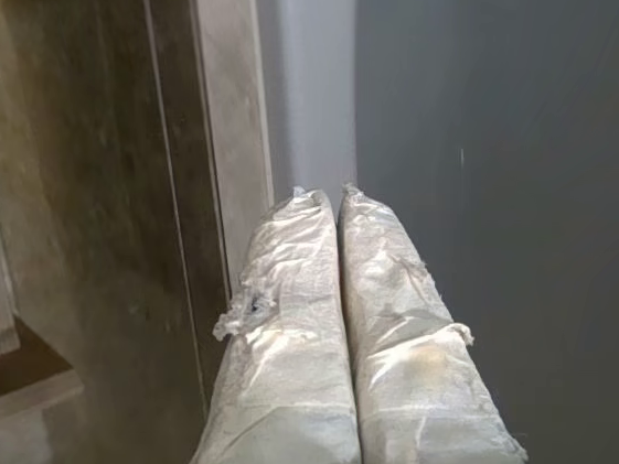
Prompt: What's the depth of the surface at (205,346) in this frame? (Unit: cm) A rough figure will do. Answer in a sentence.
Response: From where the picture was taken, the surface at (205,346) is about 58 cm away.

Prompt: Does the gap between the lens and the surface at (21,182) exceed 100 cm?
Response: Nope.

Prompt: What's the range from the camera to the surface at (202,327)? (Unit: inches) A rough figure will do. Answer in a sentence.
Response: Looking through the camera, the surface at (202,327) is about 22 in away.

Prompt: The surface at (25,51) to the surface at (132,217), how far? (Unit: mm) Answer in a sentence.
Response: A straight line from the surface at (25,51) to the surface at (132,217) would be 232 mm long.

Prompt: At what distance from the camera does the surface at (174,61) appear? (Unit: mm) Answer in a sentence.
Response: The distance between the lens and the surface at (174,61) is 497 mm.

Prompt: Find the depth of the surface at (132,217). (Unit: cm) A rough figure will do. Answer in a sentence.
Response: In this image, the depth of the surface at (132,217) is roughly 62 cm.

